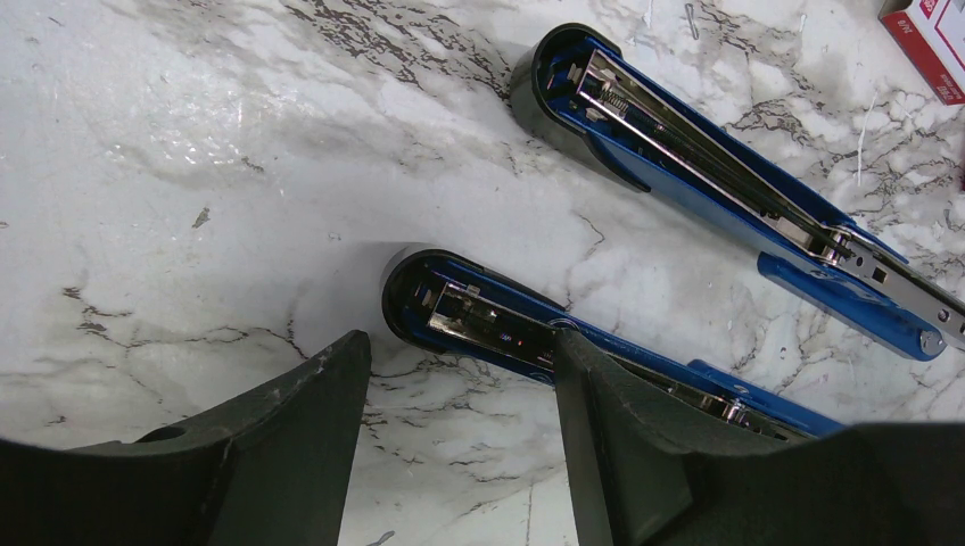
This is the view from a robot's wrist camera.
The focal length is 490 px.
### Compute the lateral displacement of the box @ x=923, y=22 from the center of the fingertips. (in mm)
189 mm to the right.

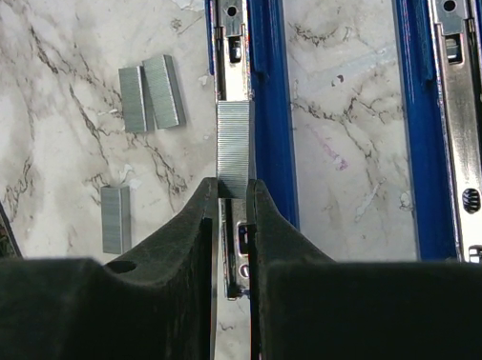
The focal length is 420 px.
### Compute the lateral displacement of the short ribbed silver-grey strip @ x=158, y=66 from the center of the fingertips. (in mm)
40 mm to the left.

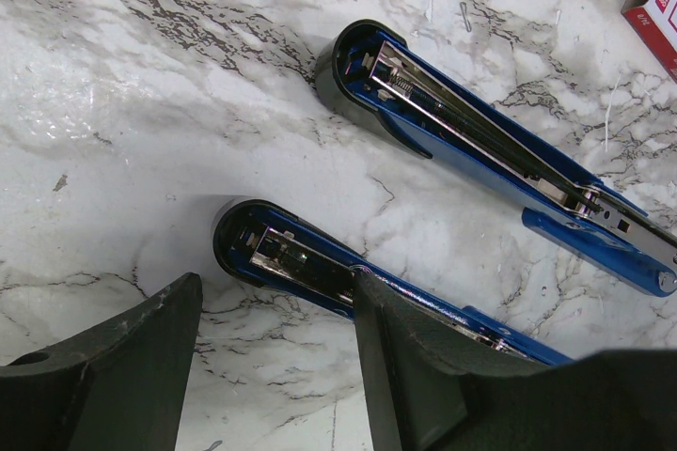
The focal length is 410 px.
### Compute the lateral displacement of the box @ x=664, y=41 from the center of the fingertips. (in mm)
200 mm to the right.

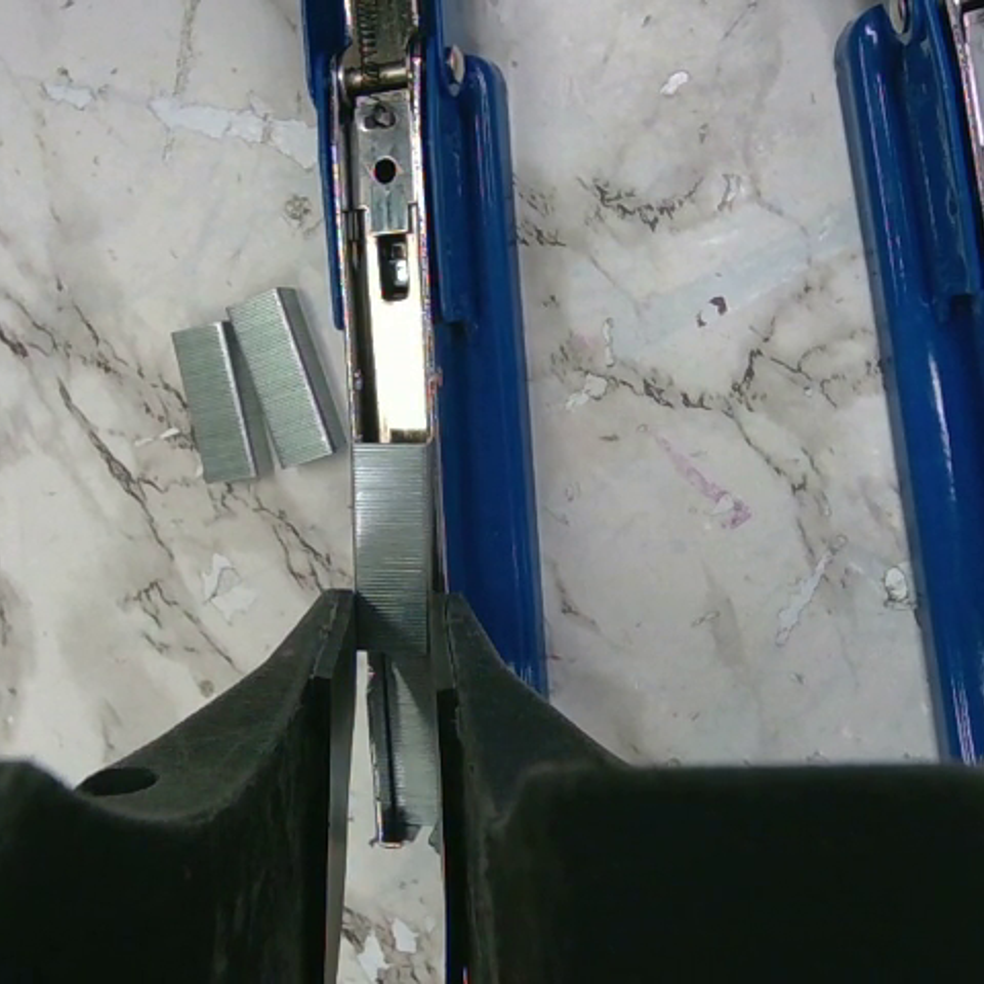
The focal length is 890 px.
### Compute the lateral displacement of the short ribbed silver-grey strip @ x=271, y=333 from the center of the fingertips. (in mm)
27 mm to the left.

